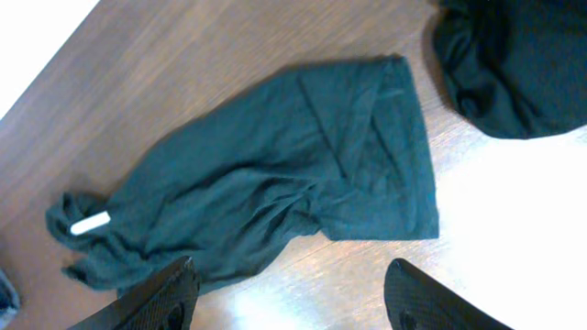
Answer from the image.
What forward advance puts the fingertips level with the dark garment at [303, 161]? I need it in inches. Digits only.
=> 11
Is the dark garment at [303, 161] sitting left or right of the fingertips?
=> right
